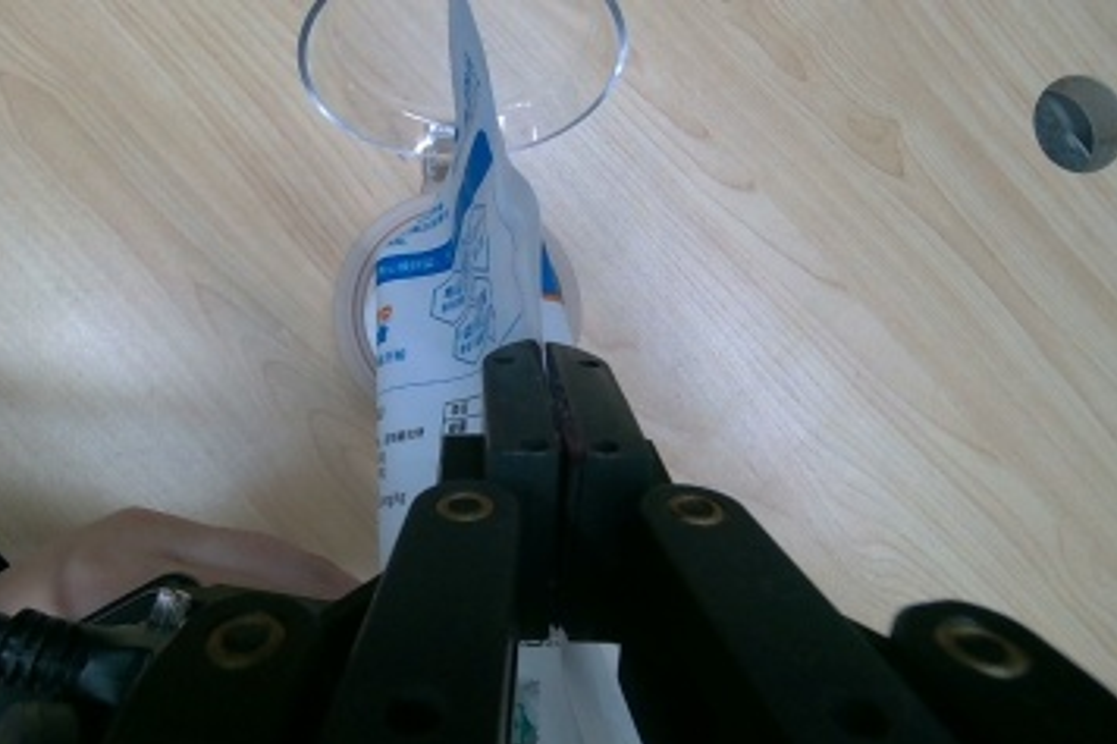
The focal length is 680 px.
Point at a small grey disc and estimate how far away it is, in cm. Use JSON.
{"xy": [1080, 124], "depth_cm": 33.8}
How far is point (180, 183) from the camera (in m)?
0.303
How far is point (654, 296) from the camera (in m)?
0.318
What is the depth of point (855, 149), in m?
0.328
